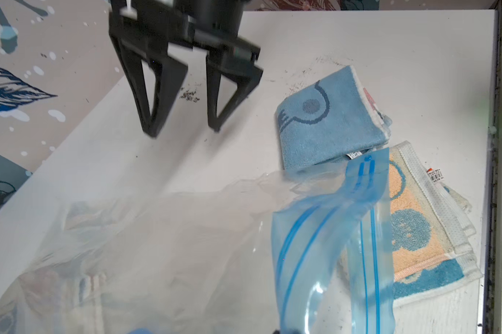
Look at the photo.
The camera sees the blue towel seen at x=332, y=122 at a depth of 34.1 centimetres.
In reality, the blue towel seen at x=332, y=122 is 14.2 centimetres wide.
